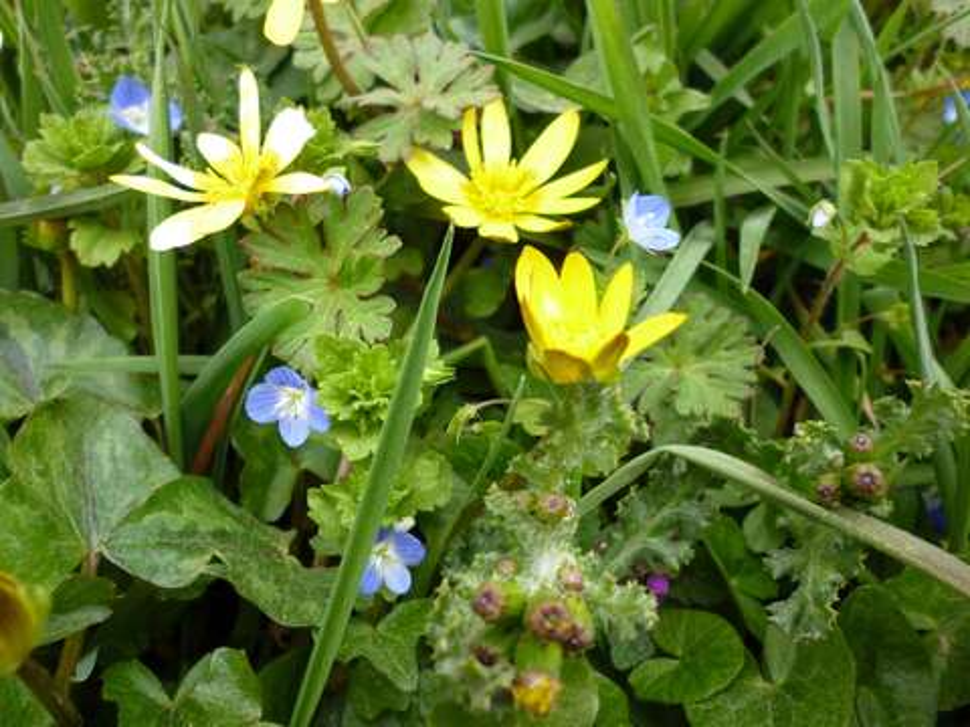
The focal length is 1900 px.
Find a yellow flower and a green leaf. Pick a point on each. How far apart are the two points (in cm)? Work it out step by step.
Yellow flower: pixel (231, 172), depth ≈ 29.4 cm
Green leaf: pixel (217, 552), depth ≈ 27.3 cm
Offset in the image plane ≈ 5.7 cm
Depth offset = 29.4 − 27.3 = 2.1 cm
Distance = √(offset in the image plane² + depth offset²) = √(5.7² + 2.1²) = 6.1 cm
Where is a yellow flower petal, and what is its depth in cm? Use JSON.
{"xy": [249, 118], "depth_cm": 29.5}
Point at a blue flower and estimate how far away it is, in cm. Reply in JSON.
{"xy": [287, 406], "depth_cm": 28.6}
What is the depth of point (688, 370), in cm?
30.7
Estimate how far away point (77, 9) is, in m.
0.353
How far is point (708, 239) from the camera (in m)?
0.326
